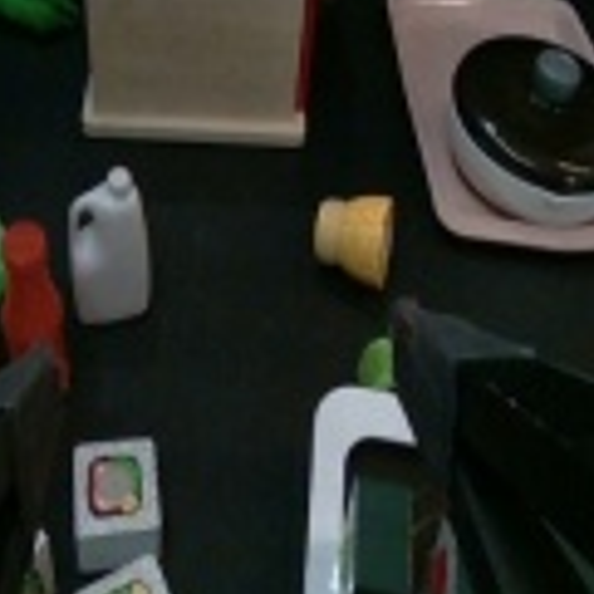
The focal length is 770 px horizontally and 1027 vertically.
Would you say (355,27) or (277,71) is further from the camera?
(355,27)

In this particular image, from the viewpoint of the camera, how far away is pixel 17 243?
12.74 inches

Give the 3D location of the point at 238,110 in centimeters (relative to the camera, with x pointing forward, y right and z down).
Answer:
(48.7, -3.8, -8.9)

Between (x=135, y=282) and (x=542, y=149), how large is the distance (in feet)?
0.782

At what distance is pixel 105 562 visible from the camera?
320 mm

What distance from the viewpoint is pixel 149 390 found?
1.251 ft

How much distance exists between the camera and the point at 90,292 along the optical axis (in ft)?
1.260

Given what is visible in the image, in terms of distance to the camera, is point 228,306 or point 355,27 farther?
point 355,27

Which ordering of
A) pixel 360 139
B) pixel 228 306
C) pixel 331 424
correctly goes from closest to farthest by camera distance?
1. pixel 331 424
2. pixel 228 306
3. pixel 360 139

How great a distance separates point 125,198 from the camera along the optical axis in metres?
0.365

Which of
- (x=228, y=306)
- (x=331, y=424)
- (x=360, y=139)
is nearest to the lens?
(x=331, y=424)

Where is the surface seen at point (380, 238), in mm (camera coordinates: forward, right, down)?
(414, 43, -24)

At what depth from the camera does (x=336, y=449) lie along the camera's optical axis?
33.6cm

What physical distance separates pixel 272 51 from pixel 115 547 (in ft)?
0.812

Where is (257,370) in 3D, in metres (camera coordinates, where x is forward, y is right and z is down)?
(0.396, -0.021, 0.028)

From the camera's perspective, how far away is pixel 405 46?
566 millimetres

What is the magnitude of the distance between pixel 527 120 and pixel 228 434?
229 mm

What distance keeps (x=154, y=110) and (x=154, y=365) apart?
0.494ft

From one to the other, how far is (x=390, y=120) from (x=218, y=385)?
8.22 inches

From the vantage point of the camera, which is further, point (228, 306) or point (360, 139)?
point (360, 139)

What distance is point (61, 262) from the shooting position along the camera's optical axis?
1.380 feet

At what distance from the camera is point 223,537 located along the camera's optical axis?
34.4cm

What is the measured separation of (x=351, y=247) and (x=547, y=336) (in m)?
0.113
